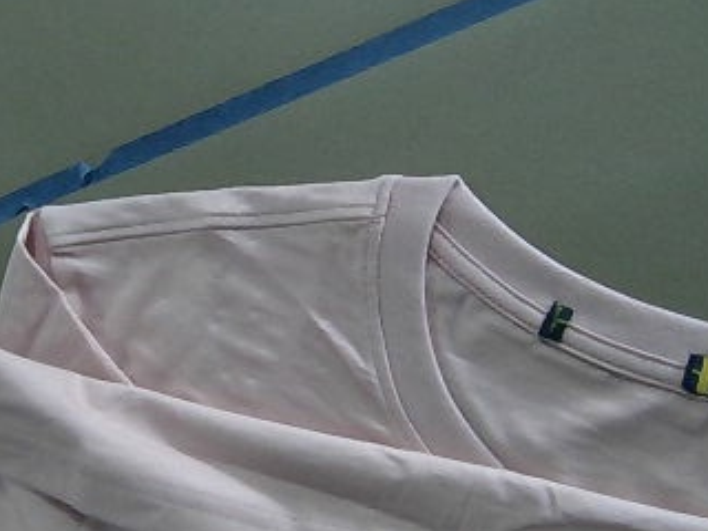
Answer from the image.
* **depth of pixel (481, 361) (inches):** 13.5
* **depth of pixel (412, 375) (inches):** 13.6
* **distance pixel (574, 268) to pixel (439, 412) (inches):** 2.6
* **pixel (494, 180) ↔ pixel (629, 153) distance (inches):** 1.7
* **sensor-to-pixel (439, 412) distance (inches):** 13.5
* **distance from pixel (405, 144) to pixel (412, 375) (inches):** 3.2
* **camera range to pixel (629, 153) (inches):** 13.7
